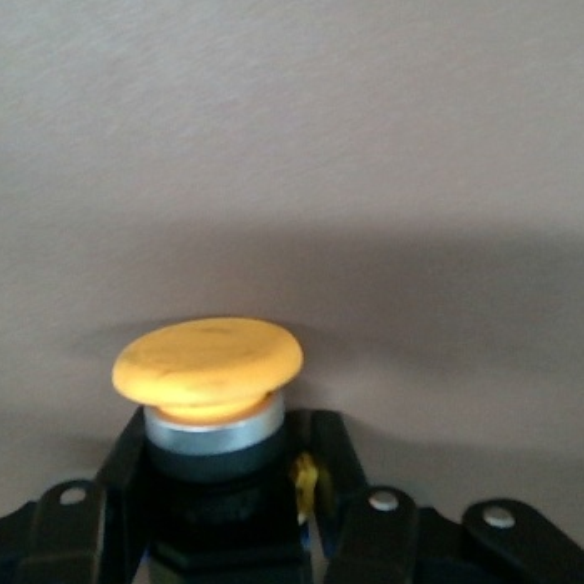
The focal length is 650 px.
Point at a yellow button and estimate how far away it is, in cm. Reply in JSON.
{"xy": [207, 369], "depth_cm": 13.1}
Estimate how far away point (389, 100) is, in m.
0.147
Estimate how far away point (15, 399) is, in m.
0.155
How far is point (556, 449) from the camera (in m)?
0.154
